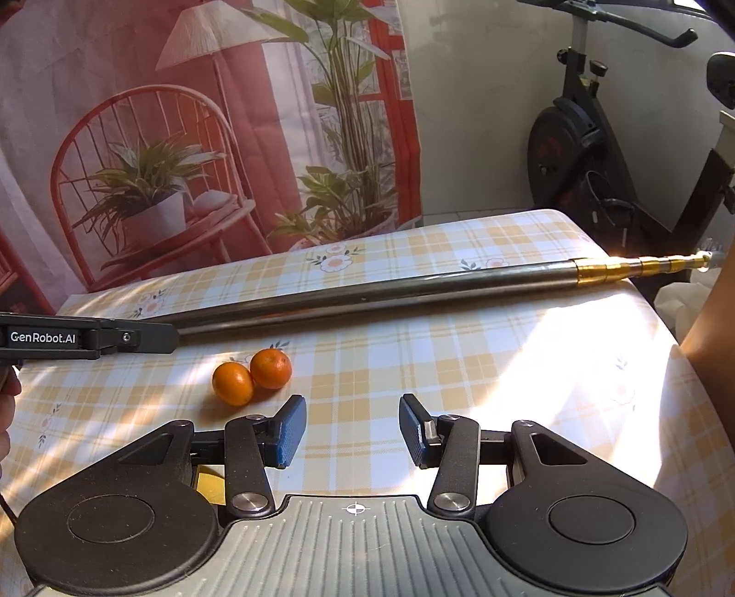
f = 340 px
Relative to the camera, the spot at x=218, y=157 sits at a depth of 0.62 m.
A string stretched from the spot at x=171, y=277 to the spot at x=180, y=68 would measure 0.42 m.
The distance between the lens and the spot at x=509, y=447 is 0.08 m.
In this photo, of the spot at x=228, y=130 and the spot at x=180, y=68, the one closer to the camera is the spot at x=180, y=68.
